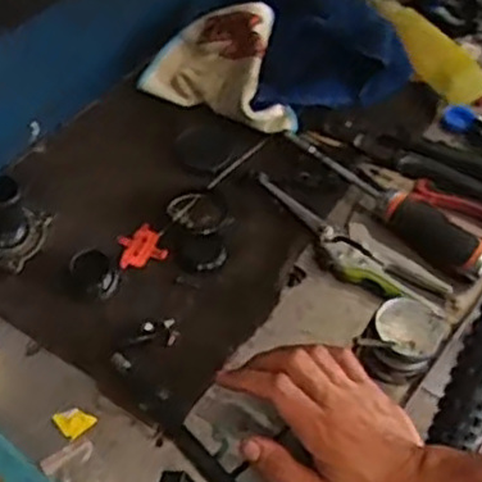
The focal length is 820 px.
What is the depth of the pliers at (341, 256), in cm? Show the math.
Edges: (257, 180), (455, 301)
Actual size across the line of sight ≈ 21.0 cm
Apparent size = √((455 - 257)² + (301 - 180)²) = 232 px
Depth = focal length × actual size / apparent size = 820 × 21.0 / 232 = 74.2 cm
